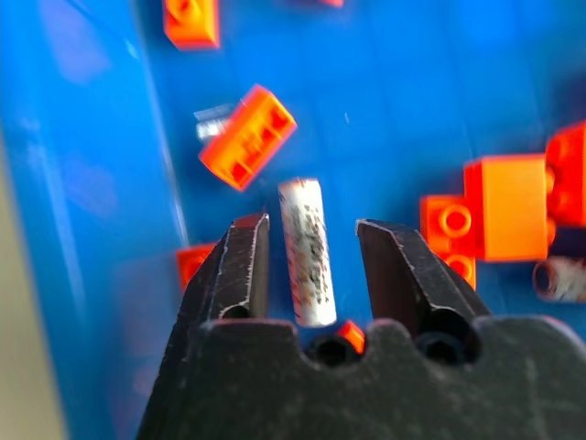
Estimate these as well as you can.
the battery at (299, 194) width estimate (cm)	1.5
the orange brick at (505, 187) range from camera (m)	0.117
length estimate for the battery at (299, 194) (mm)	54
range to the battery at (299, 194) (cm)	13.0
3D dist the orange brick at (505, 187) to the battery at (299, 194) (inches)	2.7
